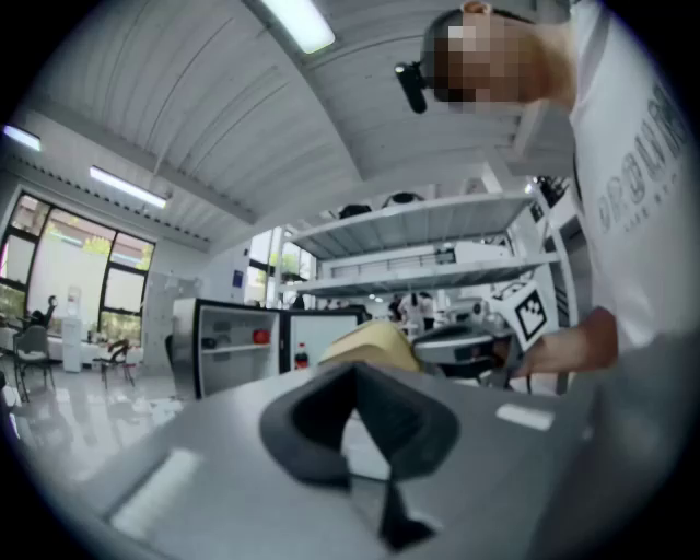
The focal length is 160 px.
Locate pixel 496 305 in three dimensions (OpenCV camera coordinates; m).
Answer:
(0.204, 0.037, 0.188)

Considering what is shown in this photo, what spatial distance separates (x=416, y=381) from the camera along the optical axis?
72 millimetres

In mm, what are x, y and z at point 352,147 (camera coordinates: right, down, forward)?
(15, -1393, 1459)

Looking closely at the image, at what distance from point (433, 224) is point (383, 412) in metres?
1.331

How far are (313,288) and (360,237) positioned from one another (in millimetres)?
608

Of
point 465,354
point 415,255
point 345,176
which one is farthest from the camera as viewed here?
point 415,255

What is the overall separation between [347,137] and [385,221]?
1.064 metres

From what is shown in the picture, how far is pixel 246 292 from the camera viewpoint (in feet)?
14.109

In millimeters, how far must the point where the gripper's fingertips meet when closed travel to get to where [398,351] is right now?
107

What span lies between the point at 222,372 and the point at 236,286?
419.0 cm

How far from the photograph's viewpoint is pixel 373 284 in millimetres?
1086

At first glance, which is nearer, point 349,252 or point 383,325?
point 383,325

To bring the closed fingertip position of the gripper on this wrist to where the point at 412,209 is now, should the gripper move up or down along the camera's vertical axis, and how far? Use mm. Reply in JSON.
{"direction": "up", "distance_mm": 493}

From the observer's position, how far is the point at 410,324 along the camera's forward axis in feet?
9.632

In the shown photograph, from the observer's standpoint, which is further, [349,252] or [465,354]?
[349,252]

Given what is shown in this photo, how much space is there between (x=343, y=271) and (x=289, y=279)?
87.50 inches

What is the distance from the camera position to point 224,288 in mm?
3647

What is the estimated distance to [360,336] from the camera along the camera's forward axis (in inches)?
8.73

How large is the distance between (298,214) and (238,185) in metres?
0.951

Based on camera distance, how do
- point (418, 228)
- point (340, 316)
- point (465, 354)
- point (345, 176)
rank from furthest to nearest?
1. point (345, 176)
2. point (418, 228)
3. point (340, 316)
4. point (465, 354)

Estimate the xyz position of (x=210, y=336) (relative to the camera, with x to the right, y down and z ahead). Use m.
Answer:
(-0.645, 0.261, 0.600)

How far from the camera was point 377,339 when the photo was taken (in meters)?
0.201

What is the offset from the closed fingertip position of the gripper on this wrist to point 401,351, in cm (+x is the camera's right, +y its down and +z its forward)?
(5.8, 4.0, 8.9)

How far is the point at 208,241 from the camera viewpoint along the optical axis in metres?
3.231

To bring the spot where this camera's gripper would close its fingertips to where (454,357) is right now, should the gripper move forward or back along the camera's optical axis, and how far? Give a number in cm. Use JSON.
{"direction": "forward", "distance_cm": 6.6}

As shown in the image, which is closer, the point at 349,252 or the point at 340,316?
the point at 340,316

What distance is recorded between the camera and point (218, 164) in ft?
4.698
